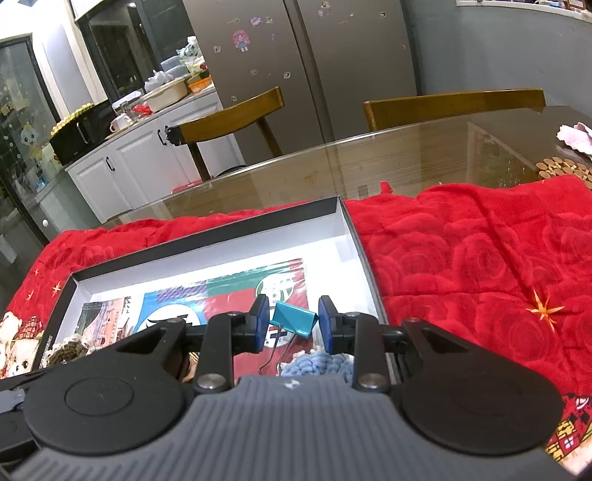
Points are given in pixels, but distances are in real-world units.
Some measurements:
Give me the direct distance from the spot at (x=482, y=209) to the spot at (x=145, y=56). Reply in plain English.
=> Best guess: 229.2 cm.
Where in the image can you see a teal binder clip?
=> (x=293, y=318)
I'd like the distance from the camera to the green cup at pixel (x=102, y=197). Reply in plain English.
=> I'd need a view that shows the green cup, and this one doesn't.
